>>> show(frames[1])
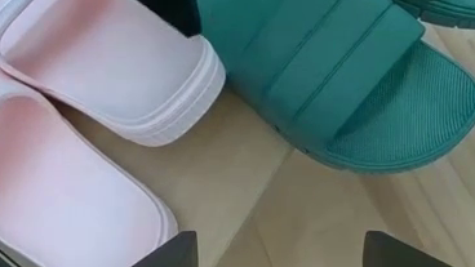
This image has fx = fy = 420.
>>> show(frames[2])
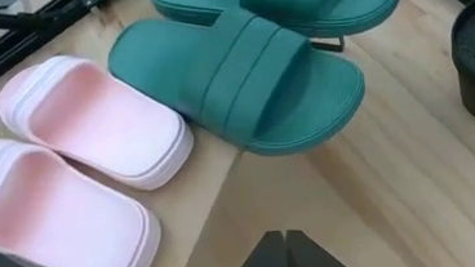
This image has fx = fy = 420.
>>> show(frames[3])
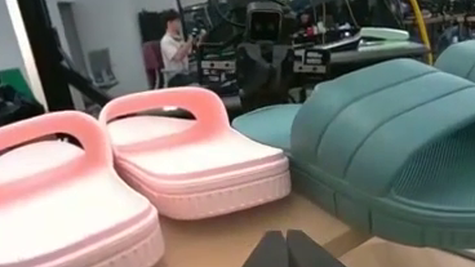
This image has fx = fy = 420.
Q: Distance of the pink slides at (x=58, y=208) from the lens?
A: About 205 millimetres
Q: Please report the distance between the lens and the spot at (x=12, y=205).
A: About 224 millimetres
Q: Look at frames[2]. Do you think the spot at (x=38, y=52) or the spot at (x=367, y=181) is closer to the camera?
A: The spot at (x=367, y=181)
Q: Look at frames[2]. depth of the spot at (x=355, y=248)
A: About 435 millimetres
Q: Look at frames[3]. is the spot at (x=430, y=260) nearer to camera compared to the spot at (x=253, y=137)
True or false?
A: False
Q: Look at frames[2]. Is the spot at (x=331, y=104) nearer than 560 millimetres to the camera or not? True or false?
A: True
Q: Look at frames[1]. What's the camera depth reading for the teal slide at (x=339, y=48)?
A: About 245 millimetres
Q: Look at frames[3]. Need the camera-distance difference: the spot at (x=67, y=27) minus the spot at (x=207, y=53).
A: About 4488 millimetres
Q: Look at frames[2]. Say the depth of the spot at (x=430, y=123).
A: About 476 millimetres
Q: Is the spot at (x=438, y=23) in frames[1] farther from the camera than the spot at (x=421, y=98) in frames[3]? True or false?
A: True
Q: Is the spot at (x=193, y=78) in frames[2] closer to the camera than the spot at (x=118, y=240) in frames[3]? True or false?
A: False
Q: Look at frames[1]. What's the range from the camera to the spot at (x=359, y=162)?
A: About 251 millimetres
